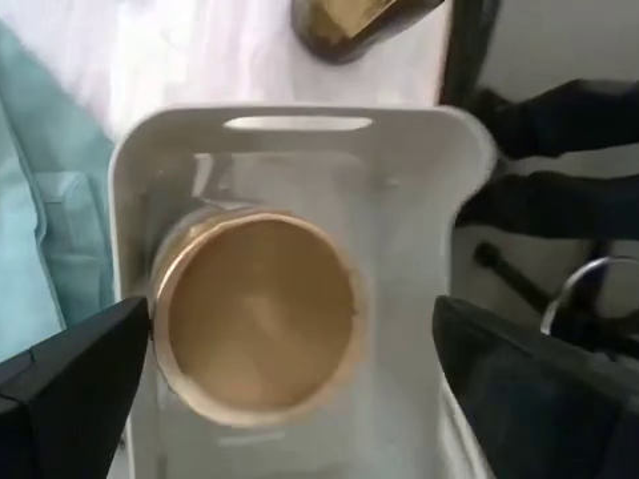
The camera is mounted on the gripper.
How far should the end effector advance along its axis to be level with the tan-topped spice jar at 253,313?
1.2 cm
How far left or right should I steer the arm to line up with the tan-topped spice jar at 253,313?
1.1 cm left
